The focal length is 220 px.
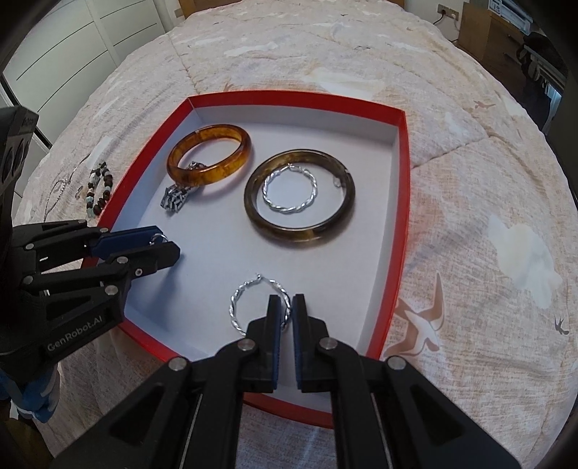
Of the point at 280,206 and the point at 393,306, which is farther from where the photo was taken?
the point at 280,206

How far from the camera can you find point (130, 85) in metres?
0.354

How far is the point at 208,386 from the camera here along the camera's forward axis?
54mm

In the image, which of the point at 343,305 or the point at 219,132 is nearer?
the point at 343,305

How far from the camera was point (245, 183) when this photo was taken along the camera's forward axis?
0.162m

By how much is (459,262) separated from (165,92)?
0.438 metres

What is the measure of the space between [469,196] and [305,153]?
0.135 m

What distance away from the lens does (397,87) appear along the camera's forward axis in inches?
7.42

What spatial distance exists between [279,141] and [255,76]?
0.156 m

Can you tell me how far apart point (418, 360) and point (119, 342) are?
19.5 cm

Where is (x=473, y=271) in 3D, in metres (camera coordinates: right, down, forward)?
(0.121, 0.018, 0.105)

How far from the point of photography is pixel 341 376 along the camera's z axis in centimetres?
6.0

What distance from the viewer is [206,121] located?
19.3 cm

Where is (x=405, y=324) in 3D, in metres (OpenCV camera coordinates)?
(0.067, 0.046, 0.106)

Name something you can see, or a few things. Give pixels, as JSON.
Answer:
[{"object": "white wardrobe", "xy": [72, 47]}, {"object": "twisted silver hoop earring", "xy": [246, 299]}]

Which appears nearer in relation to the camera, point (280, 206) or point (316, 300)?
point (316, 300)

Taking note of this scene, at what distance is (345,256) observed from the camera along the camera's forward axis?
0.430 feet

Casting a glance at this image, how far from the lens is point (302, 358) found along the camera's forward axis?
2.87 inches
